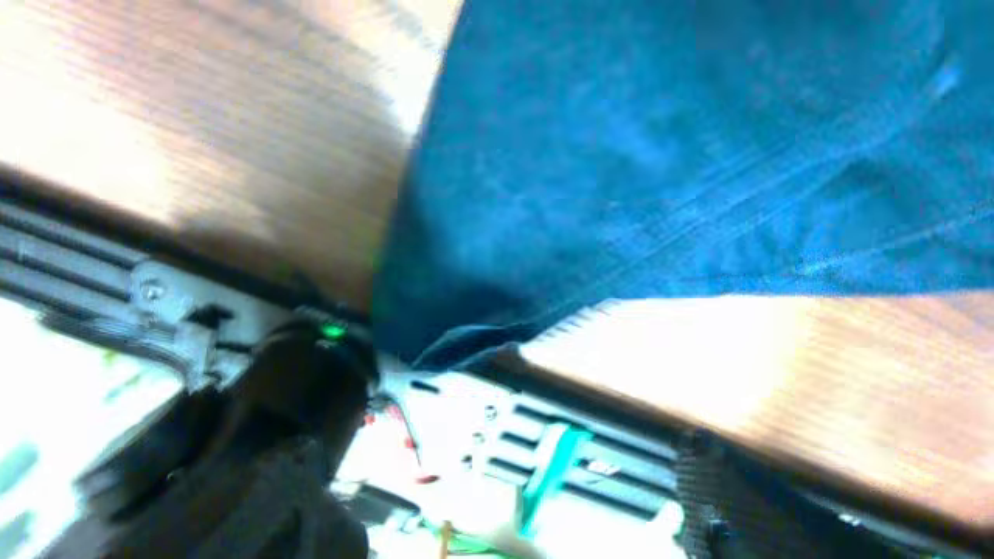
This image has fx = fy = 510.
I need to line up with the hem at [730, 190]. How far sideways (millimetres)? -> Right: 104 mm.
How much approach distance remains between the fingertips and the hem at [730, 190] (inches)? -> Approx. 5.9 in.
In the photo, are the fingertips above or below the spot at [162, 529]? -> Above.
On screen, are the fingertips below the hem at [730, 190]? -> Yes.
